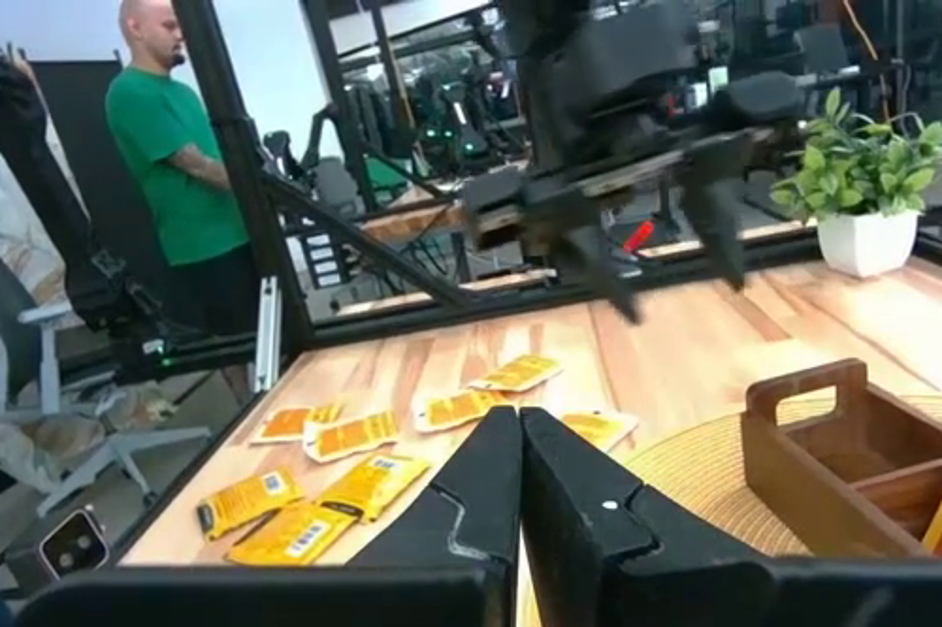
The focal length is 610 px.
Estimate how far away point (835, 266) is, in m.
0.66
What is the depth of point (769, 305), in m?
0.62
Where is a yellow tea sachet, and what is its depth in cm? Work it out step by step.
Pixel: (266, 492)
Edge pixels: (201, 523), (292, 479)
Apparent size = sqrt((292 - 201)^2 + (523 - 479)^2) = 101 px
Real size: about 7.4 cm
Depth = focal length * real size / apparent size = 610 * 7.4 / 101 = 44.7 cm
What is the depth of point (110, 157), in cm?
315.1
